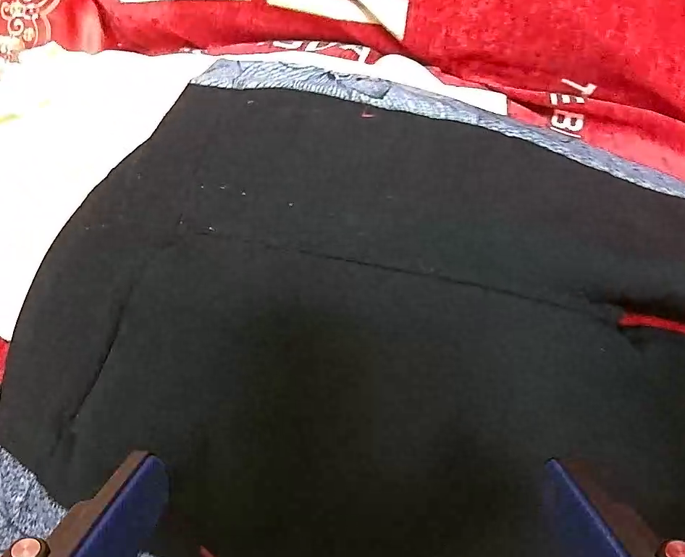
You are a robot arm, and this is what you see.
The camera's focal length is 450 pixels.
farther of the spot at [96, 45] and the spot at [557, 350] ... The spot at [96, 45].
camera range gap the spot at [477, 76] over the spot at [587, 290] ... 188 mm.
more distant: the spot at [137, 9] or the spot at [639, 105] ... The spot at [137, 9].
